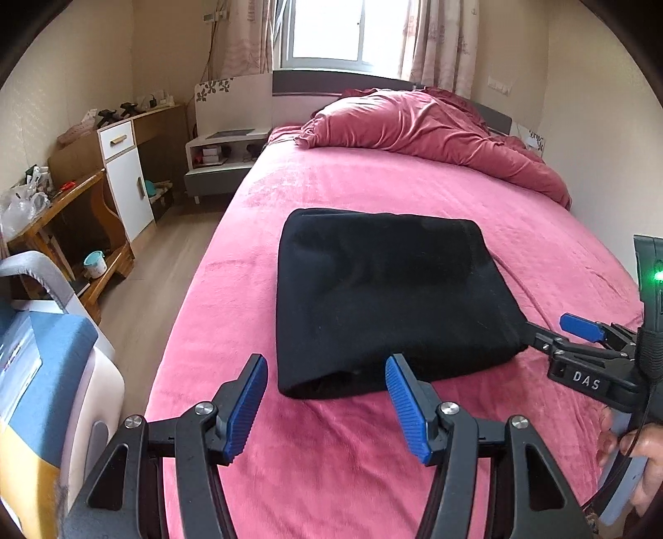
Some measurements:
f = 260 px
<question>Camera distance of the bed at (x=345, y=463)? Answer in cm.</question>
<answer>~20.2 centimetres</answer>
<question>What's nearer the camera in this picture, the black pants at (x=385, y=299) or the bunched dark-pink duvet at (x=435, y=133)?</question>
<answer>The black pants</answer>
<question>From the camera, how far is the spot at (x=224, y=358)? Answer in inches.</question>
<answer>~10.9 inches</answer>
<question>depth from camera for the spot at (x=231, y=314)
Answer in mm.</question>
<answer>~326 millimetres</answer>
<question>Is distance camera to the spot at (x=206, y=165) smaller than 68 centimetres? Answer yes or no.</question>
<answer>No</answer>
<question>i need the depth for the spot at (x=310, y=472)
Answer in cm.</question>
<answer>~19.4 centimetres</answer>
